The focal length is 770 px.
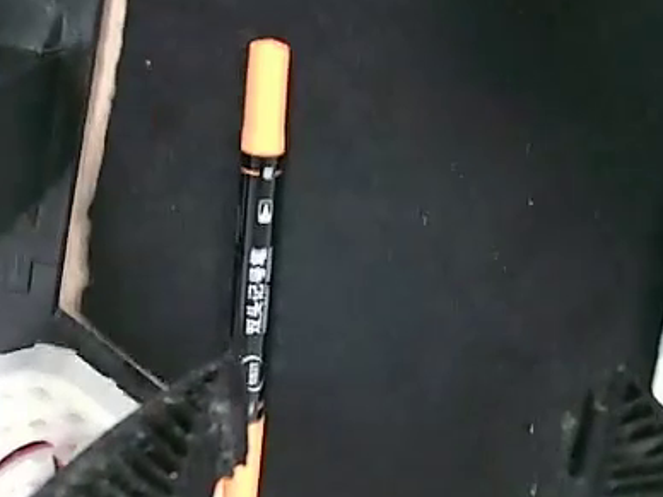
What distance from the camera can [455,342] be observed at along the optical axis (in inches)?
8.59

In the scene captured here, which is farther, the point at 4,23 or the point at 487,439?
the point at 487,439

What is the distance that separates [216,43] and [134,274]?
0.213ft

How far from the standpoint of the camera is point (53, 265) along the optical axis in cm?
20.3

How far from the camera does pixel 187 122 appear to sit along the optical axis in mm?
193

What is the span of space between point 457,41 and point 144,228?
92 mm

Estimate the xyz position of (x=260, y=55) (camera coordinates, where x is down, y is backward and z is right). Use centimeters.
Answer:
(-4.5, -18.3, -1.7)

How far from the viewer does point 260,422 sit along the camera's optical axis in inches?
8.63

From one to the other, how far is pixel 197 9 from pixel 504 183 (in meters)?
0.088

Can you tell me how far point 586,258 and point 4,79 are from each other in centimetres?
15.0

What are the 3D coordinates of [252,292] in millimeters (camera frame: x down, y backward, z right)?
(12, -201, -21)

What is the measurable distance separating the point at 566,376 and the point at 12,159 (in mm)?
158

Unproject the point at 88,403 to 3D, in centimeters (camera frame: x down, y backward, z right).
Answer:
(4.2, -20.4, -6.5)

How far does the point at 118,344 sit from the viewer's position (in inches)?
8.45

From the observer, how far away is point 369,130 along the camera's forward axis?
19.6 centimetres

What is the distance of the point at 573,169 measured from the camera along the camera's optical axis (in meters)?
0.202

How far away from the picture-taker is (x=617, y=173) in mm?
203

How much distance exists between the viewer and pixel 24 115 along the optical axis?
16.5cm

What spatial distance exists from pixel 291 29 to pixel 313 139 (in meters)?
0.027
